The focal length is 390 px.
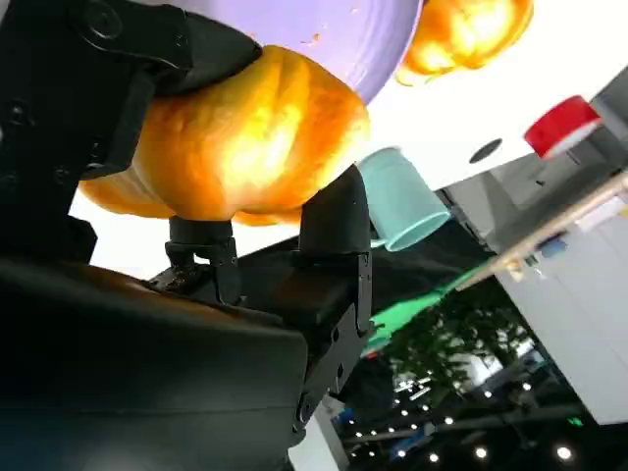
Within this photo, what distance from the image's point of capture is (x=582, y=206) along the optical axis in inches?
62.96

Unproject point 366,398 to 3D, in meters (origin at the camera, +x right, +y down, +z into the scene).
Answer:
(0.409, 1.261, 3.027)

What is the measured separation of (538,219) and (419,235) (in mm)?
1920

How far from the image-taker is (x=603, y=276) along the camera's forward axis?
190.5 cm

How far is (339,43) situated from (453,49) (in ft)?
0.255

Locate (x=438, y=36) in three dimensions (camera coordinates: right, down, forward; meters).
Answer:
(0.081, -0.133, 0.249)

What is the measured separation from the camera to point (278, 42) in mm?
228

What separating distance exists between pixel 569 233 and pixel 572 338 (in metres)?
0.643

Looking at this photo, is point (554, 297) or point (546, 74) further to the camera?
point (554, 297)

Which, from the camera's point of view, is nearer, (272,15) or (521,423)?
(272,15)

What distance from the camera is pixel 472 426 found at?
173.85 inches

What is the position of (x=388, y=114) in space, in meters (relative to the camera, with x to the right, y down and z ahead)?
(0.069, -0.118, 0.360)

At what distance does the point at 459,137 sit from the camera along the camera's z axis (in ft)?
1.612

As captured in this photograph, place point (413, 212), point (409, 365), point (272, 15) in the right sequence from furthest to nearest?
1. point (409, 365)
2. point (413, 212)
3. point (272, 15)

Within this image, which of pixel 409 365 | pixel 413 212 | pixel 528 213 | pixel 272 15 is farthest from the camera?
pixel 409 365

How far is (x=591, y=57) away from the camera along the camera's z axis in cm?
46.7

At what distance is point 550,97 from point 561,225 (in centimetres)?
141.0

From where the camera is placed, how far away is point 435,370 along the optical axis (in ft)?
12.778

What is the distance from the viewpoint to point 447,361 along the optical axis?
393.8cm

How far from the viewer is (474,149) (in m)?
0.557

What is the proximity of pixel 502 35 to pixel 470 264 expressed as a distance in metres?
0.847

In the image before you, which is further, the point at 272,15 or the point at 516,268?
the point at 516,268

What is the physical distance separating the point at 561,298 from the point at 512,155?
1.858 metres
